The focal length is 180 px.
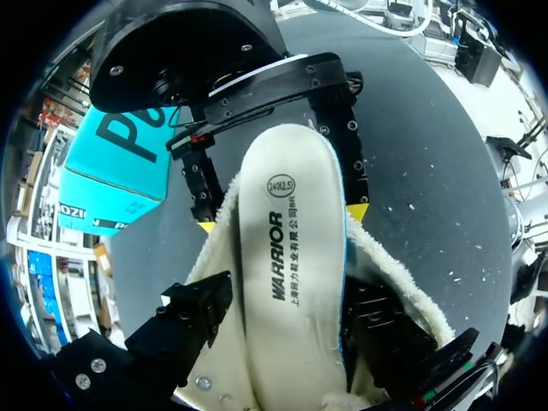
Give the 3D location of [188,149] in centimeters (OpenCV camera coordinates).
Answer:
(-6.8, -4.6, 11.9)

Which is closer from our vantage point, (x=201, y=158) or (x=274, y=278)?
(x=274, y=278)

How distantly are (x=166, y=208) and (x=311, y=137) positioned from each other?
0.195 meters

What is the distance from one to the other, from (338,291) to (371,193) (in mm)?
86

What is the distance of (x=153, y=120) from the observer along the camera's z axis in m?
0.206

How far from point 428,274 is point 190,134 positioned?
21.2cm

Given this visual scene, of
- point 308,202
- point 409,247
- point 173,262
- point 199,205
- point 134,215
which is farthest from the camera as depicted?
point 134,215

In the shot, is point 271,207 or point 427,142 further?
point 427,142

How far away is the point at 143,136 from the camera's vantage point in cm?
18.7

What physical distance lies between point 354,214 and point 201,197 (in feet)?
0.366

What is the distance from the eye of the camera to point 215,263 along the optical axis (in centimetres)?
9.7

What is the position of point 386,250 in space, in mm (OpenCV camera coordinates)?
(80, 30, 115)

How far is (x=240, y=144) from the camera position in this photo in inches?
6.93

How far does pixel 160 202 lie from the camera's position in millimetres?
204

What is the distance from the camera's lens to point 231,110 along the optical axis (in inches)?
3.56

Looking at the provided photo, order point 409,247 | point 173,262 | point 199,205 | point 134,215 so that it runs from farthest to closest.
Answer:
1. point 134,215
2. point 173,262
3. point 199,205
4. point 409,247

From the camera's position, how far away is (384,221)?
12.0 cm

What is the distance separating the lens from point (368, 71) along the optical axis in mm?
151

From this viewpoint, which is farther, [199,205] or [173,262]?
[173,262]

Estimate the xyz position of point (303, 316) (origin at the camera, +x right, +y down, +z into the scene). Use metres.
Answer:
(0.013, 0.054, 0.080)

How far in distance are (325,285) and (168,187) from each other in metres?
0.220

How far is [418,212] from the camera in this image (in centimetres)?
11.2
